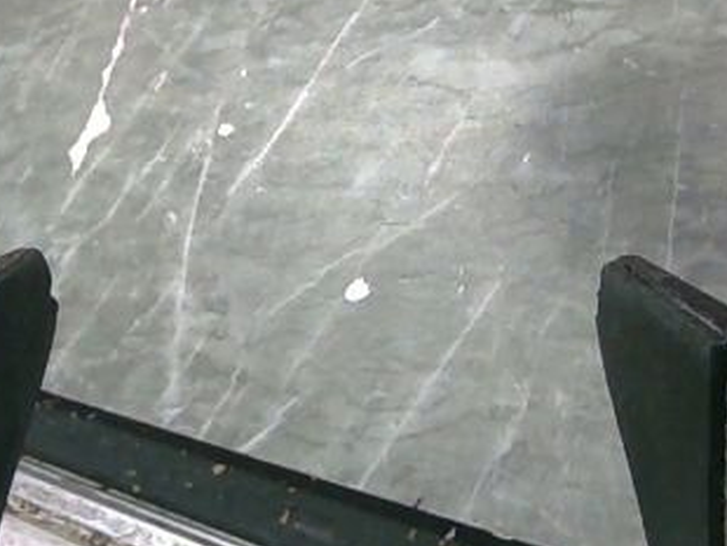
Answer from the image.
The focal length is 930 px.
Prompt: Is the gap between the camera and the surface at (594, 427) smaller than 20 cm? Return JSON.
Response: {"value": false}

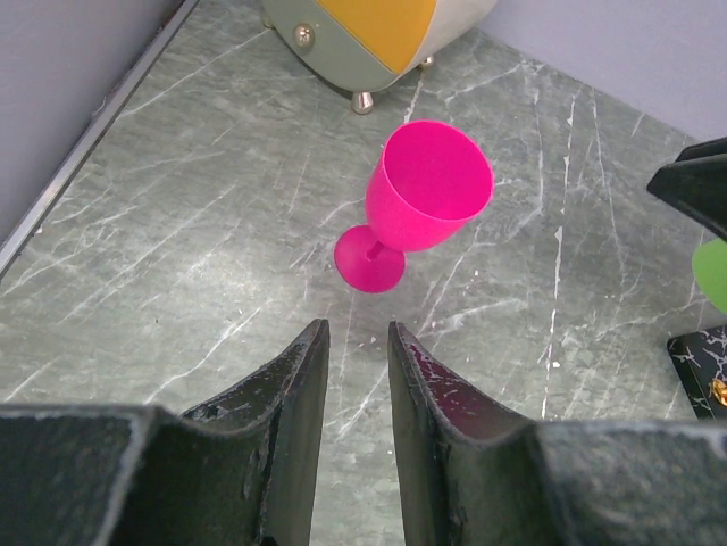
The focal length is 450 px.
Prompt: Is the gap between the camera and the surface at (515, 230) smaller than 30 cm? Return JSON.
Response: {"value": false}

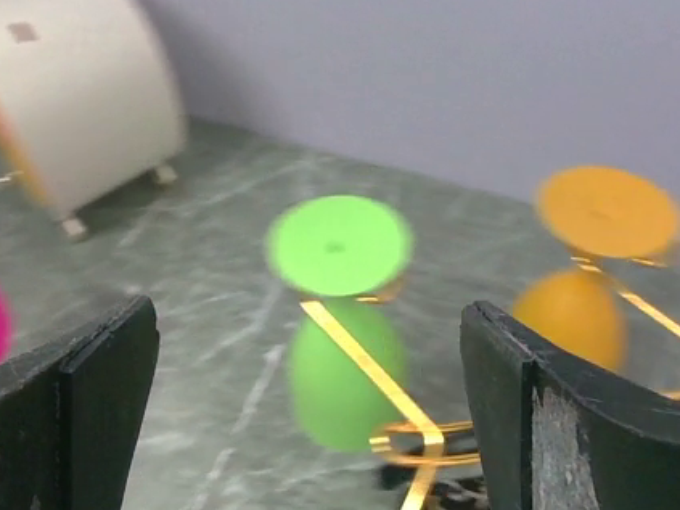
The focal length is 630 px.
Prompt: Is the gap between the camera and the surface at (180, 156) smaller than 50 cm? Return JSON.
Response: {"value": false}

